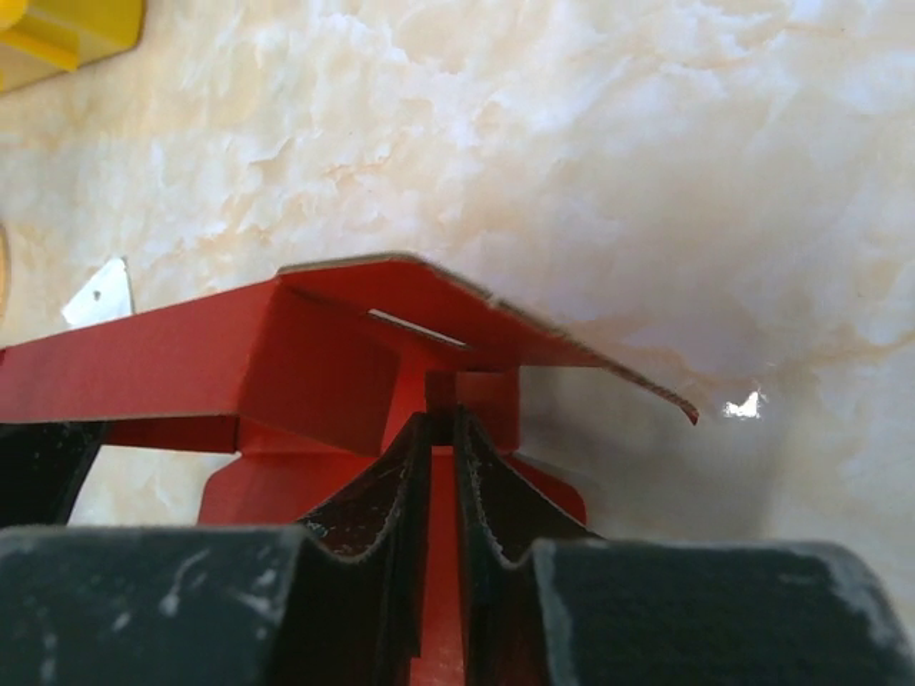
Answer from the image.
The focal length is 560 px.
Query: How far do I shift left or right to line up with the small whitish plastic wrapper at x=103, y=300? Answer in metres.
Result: Left by 0.182 metres.
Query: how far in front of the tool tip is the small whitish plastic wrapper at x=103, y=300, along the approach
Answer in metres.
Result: Around 0.127 metres.
